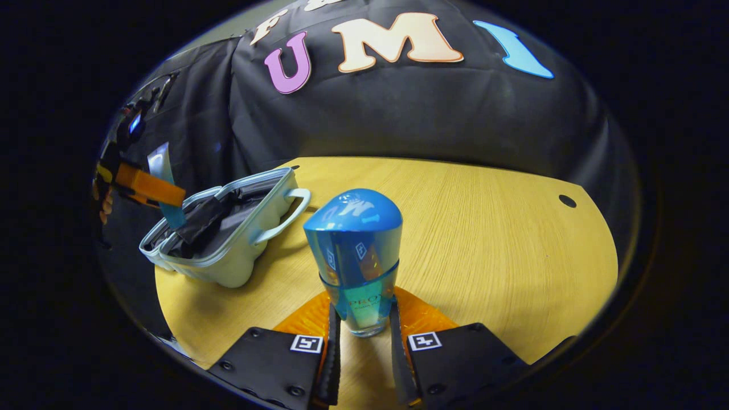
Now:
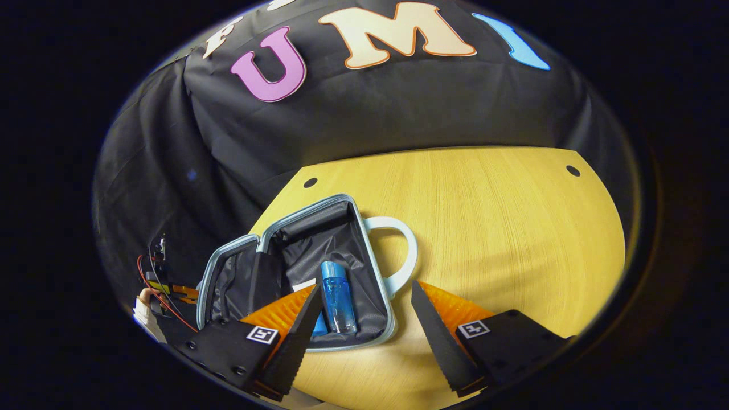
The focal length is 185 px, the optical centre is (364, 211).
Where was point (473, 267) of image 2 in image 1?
hidden
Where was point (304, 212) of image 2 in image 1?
[258, 177]
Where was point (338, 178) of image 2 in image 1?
[313, 168]
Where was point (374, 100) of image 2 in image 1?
[359, 102]
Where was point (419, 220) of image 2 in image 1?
hidden
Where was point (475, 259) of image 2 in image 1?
hidden
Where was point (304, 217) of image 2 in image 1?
[258, 182]
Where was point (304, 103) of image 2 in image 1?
[306, 99]
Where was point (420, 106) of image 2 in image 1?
[398, 110]
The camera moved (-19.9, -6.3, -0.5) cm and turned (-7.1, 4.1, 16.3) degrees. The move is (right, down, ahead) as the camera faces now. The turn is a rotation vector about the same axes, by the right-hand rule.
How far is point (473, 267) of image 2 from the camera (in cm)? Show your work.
In image 1: hidden, so can't triangulate
Estimated depth ≈ 25.8 cm
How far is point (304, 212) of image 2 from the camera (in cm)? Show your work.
In image 1: (258, 177)
Lens distortion: too large to triangulate
Estimated depth ≈ 39.3 cm
